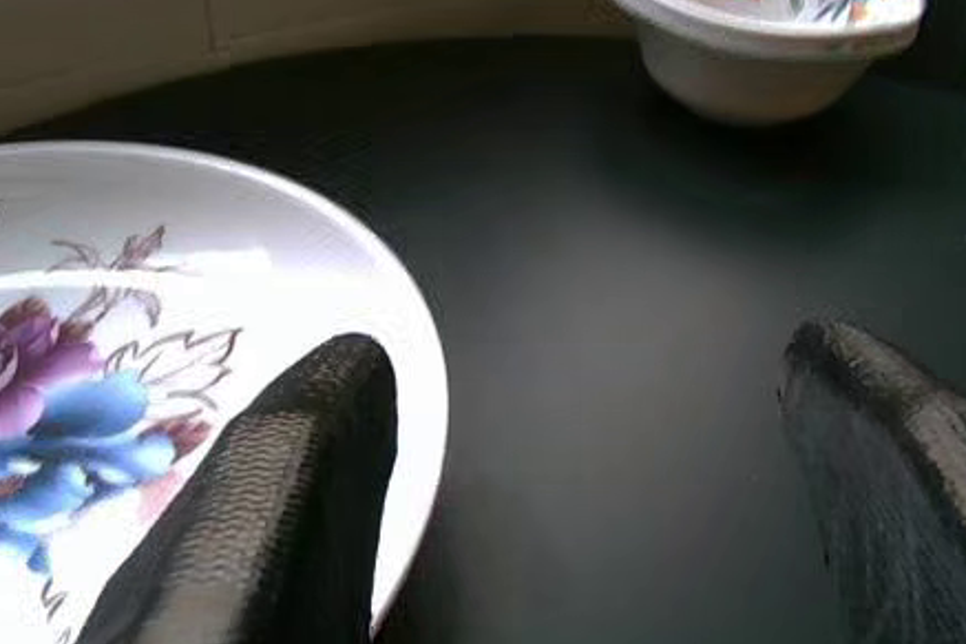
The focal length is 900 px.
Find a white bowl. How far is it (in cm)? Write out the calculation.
Position in the image: (785, 40)
Edges: (617, 2), (898, 52)
Span in pixels = √((898 − 617)² + (52 − 2)²) = 285 px
Real span ≈ 10.4 cm
Depth = focal length × real span / span in pixels = 900 × 10.4 / 285 = 32.8 cm
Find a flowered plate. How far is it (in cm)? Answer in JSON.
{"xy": [43, 319], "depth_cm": 22.5}
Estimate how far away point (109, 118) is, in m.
0.348
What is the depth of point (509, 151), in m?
0.348
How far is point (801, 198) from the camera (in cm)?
33.7
